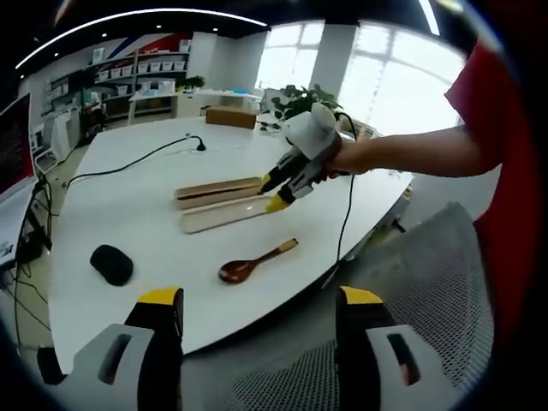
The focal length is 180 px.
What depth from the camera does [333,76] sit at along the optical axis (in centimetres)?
230.6

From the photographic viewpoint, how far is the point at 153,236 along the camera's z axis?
30.8 centimetres

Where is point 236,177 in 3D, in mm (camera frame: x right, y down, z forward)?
(-92, -89, 538)

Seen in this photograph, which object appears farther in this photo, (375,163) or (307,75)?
(307,75)

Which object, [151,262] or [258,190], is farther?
[258,190]

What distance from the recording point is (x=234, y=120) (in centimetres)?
97.6

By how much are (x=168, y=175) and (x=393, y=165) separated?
560 mm

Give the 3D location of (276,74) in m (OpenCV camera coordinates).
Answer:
(0.234, -3.176, 3.477)

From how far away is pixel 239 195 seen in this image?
1.494ft

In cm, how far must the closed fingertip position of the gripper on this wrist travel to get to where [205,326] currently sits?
17.3

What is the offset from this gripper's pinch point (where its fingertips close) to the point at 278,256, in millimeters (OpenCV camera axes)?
(25, 45, 220)

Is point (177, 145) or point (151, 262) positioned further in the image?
point (177, 145)

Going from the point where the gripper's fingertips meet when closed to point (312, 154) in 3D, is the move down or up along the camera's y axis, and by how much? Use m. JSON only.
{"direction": "up", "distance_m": 0.128}

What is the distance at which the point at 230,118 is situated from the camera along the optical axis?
967 millimetres

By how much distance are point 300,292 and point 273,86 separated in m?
4.573

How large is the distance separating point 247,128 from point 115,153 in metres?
0.743

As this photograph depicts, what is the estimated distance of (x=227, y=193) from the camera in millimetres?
434

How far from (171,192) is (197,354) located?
37.7 cm

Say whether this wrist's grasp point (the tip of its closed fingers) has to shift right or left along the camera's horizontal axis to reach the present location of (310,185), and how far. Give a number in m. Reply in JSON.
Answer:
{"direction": "right", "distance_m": 0.075}

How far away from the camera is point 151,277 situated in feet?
0.799

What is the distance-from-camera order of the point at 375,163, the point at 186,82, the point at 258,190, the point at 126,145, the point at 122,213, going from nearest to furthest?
the point at 375,163
the point at 122,213
the point at 258,190
the point at 126,145
the point at 186,82

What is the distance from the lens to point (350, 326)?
0.067m

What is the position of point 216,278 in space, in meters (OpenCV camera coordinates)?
(-0.085, 0.119, 0.279)

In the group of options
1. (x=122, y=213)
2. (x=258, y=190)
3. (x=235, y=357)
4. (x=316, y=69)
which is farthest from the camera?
(x=316, y=69)

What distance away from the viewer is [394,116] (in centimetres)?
182.3

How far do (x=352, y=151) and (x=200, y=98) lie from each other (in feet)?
10.957

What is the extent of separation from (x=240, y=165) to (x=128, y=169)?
393 millimetres
